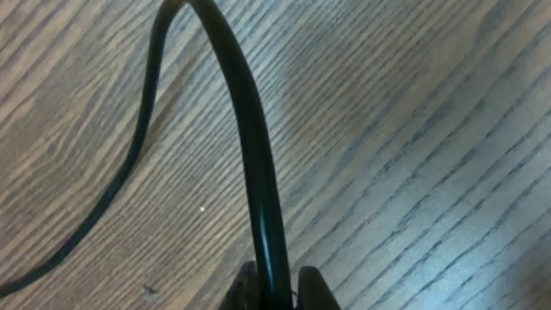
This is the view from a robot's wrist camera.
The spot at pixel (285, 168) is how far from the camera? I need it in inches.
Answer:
It's about 8.4in away.
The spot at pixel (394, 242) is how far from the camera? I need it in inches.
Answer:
It's about 8.6in away.
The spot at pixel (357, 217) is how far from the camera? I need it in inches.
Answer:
It's about 8.5in away.
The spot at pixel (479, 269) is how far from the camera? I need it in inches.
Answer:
It's about 8.5in away.
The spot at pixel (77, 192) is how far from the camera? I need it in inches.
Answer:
It's about 9.1in away.
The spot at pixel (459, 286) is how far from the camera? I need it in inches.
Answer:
It's about 8.6in away.
